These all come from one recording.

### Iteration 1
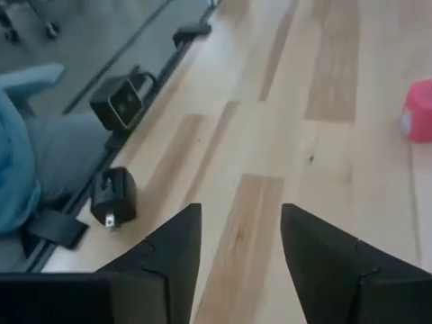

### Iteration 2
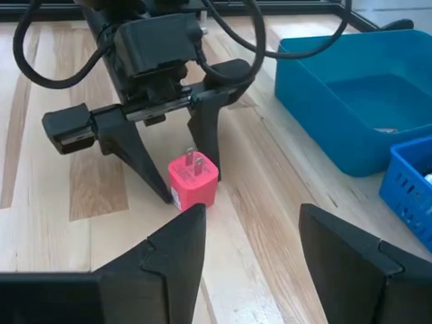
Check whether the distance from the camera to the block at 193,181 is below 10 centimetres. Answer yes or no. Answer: No
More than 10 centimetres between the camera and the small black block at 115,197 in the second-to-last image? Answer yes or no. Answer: Yes
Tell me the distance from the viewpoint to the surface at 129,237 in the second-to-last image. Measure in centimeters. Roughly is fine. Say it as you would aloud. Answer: Twenty-five centimetres
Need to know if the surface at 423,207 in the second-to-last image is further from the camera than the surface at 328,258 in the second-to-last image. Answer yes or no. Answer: Yes
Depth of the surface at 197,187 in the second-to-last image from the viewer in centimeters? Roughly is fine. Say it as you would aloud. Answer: Twenty-seven centimetres
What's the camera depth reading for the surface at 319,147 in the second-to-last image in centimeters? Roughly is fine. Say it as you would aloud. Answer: Twenty-six centimetres
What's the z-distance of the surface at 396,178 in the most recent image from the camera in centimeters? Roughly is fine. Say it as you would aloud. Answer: Twenty-five centimetres
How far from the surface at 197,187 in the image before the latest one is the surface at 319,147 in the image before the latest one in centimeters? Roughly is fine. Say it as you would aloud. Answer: Twelve centimetres
